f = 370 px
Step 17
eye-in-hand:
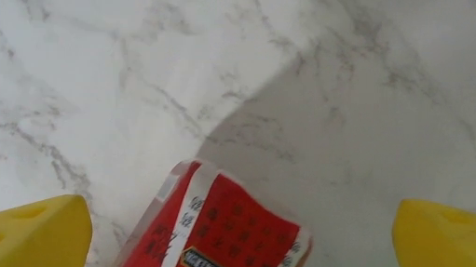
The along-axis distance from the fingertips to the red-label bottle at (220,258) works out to 0.01 meters.
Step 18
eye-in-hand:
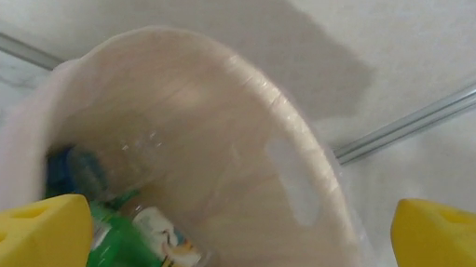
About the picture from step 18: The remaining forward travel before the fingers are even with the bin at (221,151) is 0.24 meters.
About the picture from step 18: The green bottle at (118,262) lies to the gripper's left.
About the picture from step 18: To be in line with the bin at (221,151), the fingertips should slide 0.02 meters left.
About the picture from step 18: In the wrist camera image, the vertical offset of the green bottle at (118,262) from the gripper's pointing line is 0.17 meters down.
